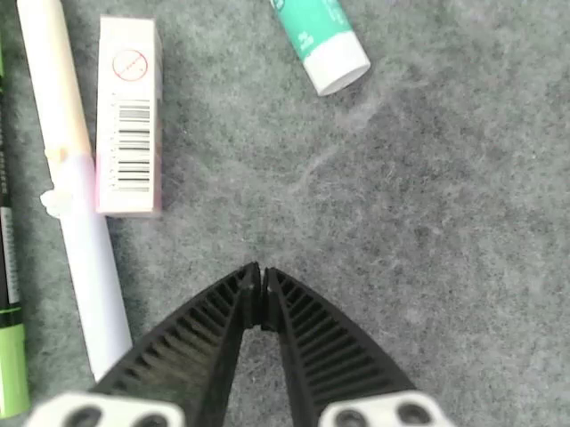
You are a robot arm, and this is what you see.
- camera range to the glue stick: 14.6 centimetres
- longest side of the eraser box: 6.8 centimetres
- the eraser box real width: 2.0 centimetres
